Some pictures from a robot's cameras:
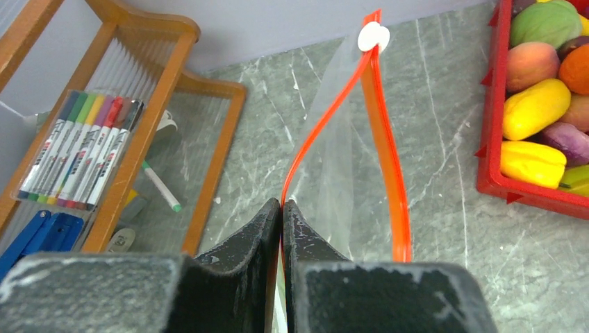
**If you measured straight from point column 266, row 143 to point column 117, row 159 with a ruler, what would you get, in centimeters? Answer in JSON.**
{"value_cm": 23.9}

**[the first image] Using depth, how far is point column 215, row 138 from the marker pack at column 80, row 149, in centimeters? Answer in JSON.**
{"value_cm": 21.5}

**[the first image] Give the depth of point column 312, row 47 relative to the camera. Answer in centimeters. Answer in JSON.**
{"value_cm": 59.4}

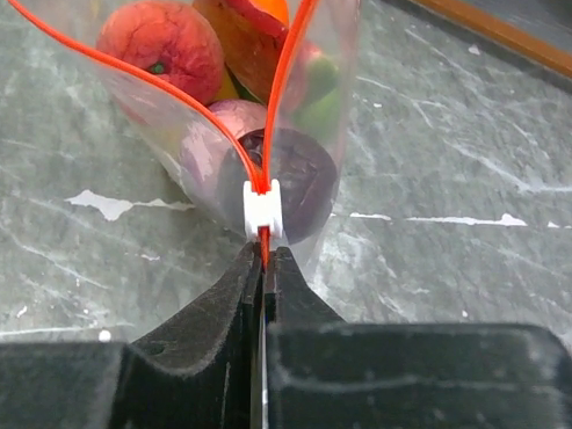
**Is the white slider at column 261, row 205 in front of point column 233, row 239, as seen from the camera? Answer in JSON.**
{"value": true}

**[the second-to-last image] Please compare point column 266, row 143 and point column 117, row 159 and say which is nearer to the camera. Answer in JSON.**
{"value": "point column 117, row 159"}

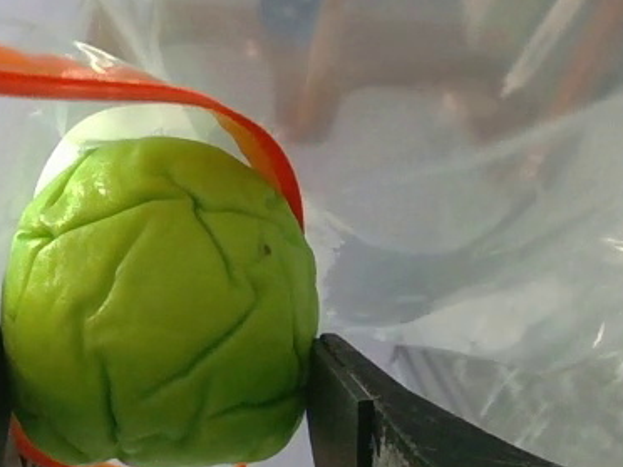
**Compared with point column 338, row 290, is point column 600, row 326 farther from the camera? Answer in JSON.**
{"value": false}

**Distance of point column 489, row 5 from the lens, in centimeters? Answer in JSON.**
{"value_cm": 47.5}

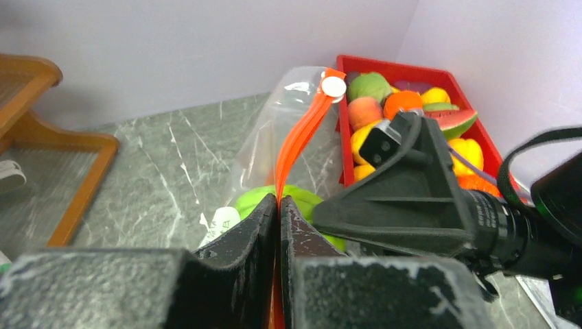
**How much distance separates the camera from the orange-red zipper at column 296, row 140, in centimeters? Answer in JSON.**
{"value_cm": 14.6}

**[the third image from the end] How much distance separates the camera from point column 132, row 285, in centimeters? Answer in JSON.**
{"value_cm": 29.6}

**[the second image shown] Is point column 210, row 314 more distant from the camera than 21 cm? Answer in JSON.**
{"value": false}

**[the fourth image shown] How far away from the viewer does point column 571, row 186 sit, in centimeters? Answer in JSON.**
{"value_cm": 18.0}

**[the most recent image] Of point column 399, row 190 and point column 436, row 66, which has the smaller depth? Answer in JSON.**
{"value": "point column 399, row 190"}

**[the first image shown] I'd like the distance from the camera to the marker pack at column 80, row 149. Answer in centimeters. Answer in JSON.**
{"value_cm": 34.7}

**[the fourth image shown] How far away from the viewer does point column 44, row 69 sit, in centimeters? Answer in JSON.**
{"value_cm": 40.1}

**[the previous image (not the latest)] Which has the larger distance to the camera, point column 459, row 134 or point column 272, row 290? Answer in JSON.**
{"value": "point column 459, row 134"}

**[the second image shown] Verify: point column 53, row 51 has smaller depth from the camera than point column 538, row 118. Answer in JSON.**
{"value": true}

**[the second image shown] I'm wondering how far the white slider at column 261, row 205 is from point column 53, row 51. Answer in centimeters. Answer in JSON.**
{"value_cm": 29.7}

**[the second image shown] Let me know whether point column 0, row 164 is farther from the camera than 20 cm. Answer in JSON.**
{"value": true}

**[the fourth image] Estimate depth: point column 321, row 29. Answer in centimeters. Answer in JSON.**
{"value_cm": 66.4}

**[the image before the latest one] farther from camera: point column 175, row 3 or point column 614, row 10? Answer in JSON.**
{"value": "point column 175, row 3"}

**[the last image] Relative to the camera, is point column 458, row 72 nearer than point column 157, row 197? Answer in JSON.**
{"value": false}

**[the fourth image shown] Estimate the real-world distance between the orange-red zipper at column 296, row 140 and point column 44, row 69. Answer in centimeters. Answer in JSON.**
{"value_cm": 44.2}

